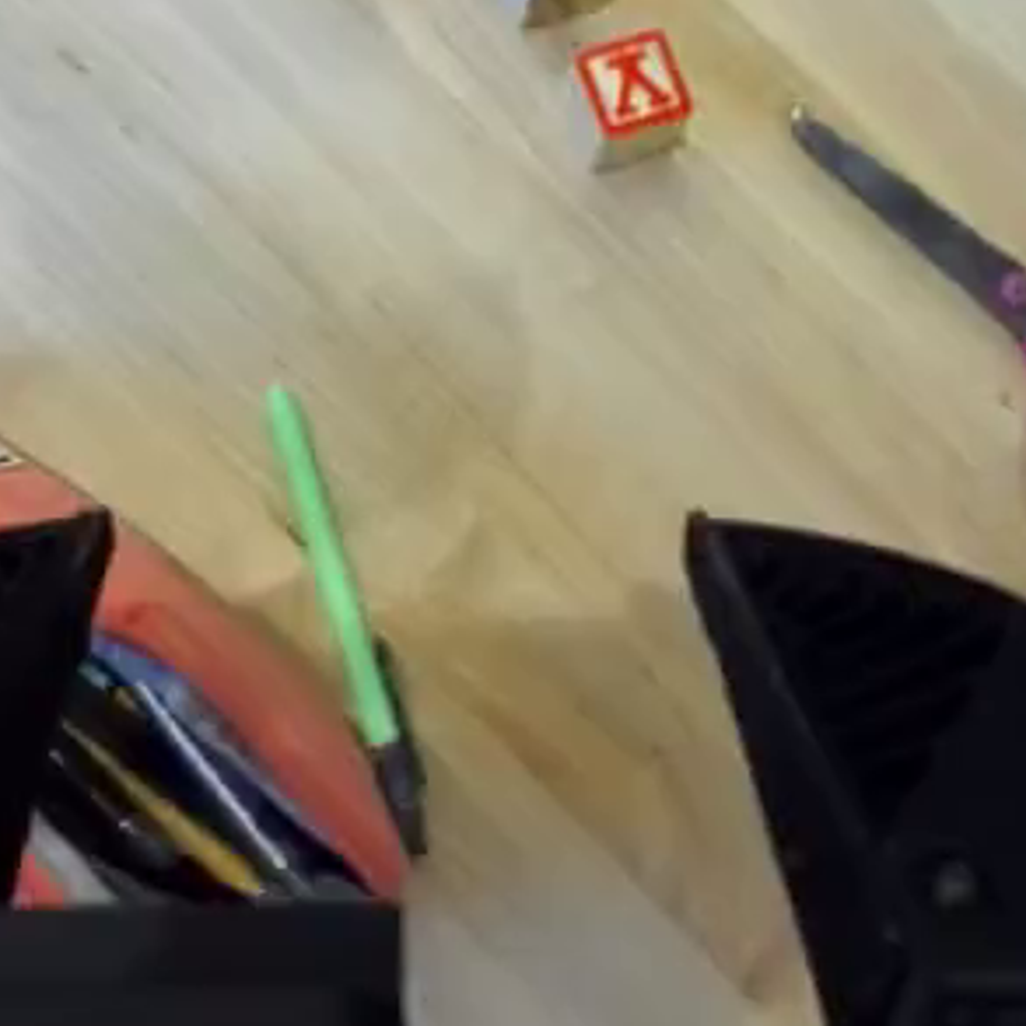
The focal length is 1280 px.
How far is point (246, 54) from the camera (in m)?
0.422
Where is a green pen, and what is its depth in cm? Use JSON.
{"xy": [365, 674], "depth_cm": 38.1}
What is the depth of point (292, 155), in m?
0.417
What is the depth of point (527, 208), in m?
0.417
